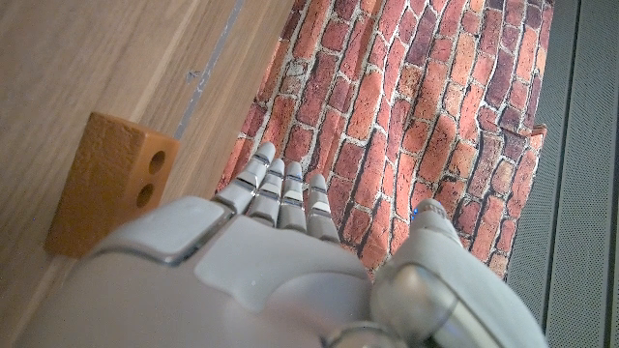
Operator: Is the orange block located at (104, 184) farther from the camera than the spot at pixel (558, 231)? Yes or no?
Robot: no
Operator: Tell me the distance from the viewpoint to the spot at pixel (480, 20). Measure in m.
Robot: roughly 0.691 metres
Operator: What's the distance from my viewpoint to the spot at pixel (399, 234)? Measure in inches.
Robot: roughly 22.8 inches
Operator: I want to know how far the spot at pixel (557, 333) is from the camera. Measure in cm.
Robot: roughly 97.7 centimetres
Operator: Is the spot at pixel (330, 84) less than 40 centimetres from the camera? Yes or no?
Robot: no
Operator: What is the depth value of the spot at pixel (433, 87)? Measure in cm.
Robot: roughly 63.0 centimetres
